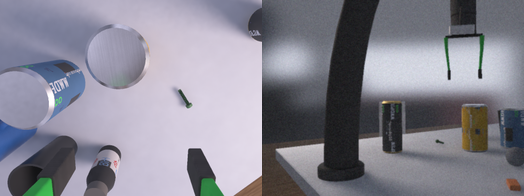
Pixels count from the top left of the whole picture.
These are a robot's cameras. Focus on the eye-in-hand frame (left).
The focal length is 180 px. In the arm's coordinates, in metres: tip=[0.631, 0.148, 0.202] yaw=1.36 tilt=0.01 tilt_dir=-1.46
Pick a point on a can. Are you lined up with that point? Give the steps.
Can: at (117, 56)
Where the gripper would land: (142, 90)
Gap right in the image ~ -0.021 m
Gap up in the image ~ 0.066 m
Image right, in the arm's axes = (cos(yaw), sin(yaw)) = (cos(1.36), sin(1.36)) = (0.209, 0.978)
Image up, in the arm's axes = (-sin(yaw), cos(yaw)) = (-0.978, 0.209)
Move = gap right * image right + gap up * image up = -0.021 * (0.209, 0.978) + 0.066 * (-0.978, 0.209) = (-0.069, -0.007) m
New position = tip + move = (0.631, 0.148) + (-0.069, -0.007) = (0.562, 0.141) m
Length of the move = sqrt((-0.069)**2 + (-0.007)**2) = 0.069 m
Lined up (within 0.02 m)? 0.069 >= 0.02, so no
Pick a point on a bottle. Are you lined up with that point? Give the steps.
Bottle: at (103, 171)
Where the gripper would land: (142, 90)
Gap right in the image ~ -0.054 m
Gap up in the image ~ -0.106 m
Image right, in the arm's axes = (cos(yaw), sin(yaw)) = (cos(1.36), sin(1.36)) = (0.209, 0.978)
Image up, in the arm's axes = (-sin(yaw), cos(yaw)) = (-0.978, 0.209)
Move = gap right * image right + gap up * image up = -0.054 * (0.209, 0.978) + (-0.106) * (-0.978, 0.209) = (0.092, -0.075) m
New position = tip + move = (0.631, 0.148) + (0.092, -0.075) = (0.723, 0.073) m
Length of the move = sqrt(0.092**2 + (-0.075)**2) = 0.119 m
Lined up (within 0.02 m)? 0.119 >= 0.02, so no
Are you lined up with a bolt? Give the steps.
Bolt: at (185, 99)
Where the gripper would land: (142, 90)
Gap right in the image ~ 0.073 m
Gap up in the image ~ -0.012 m
Image right, in the arm's axes = (cos(yaw), sin(yaw)) = (cos(1.36), sin(1.36)) = (0.209, 0.978)
Image up, in the arm's axes = (-sin(yaw), cos(yaw)) = (-0.978, 0.209)
Move = gap right * image right + gap up * image up = 0.073 * (0.209, 0.978) + (-0.012) * (-0.978, 0.209) = (0.027, 0.069) m
New position = tip + move = (0.631, 0.148) + (0.027, 0.069) = (0.658, 0.217) m
Length of the move = sqrt(0.027**2 + 0.069**2) = 0.074 m
Lined up (within 0.02 m)? 0.074 >= 0.02, so no
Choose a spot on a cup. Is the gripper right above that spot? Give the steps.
Cup: at (40, 159)
Where the gripper would land: (142, 90)
Gap right in the image ~ -0.136 m
Gap up in the image ~ -0.078 m
Image right, in the arm's axes = (cos(yaw), sin(yaw)) = (cos(1.36), sin(1.36)) = (0.209, 0.978)
Image up, in the arm's axes = (-sin(yaw), cos(yaw)) = (-0.978, 0.209)
Move = gap right * image right + gap up * image up = -0.136 * (0.209, 0.978) + (-0.078) * (-0.978, 0.209) = (0.048, -0.149) m
New position = tip + move = (0.631, 0.148) + (0.048, -0.149) = (0.679, -0.001) m
Length of the move = sqrt(0.048**2 + (-0.149)**2) = 0.157 m
Lined up (within 0.02 m)? 0.157 >= 0.02, so no
